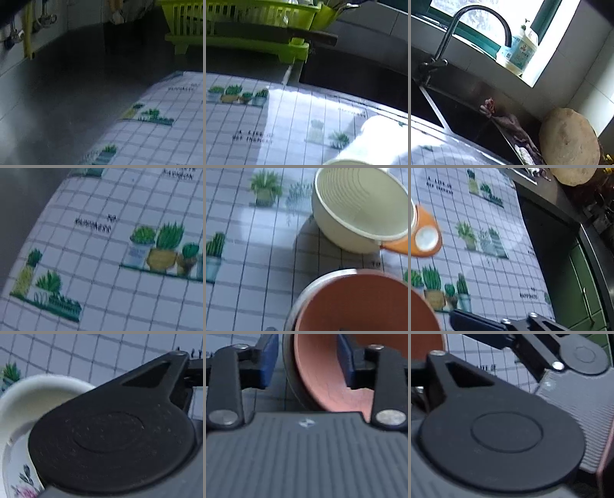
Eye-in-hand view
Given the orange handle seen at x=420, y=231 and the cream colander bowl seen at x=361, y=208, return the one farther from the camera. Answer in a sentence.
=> The cream colander bowl sits farther back.
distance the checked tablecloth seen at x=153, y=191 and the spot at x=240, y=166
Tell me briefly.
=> 11.2 cm or so.
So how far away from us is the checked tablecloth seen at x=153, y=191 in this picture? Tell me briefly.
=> 28.7 cm.
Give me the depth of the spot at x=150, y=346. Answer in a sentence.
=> The depth is 21.1 cm.
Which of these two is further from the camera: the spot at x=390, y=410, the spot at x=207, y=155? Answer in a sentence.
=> The spot at x=207, y=155, it's more distant.
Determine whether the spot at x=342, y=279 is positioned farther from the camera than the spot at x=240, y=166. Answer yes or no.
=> no
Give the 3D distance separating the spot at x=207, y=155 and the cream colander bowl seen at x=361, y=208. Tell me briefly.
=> Straight line: 20.6 cm.
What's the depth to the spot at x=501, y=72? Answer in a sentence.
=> It's about 72.6 cm away.
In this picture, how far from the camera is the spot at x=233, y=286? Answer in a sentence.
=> It's 25.9 cm away.
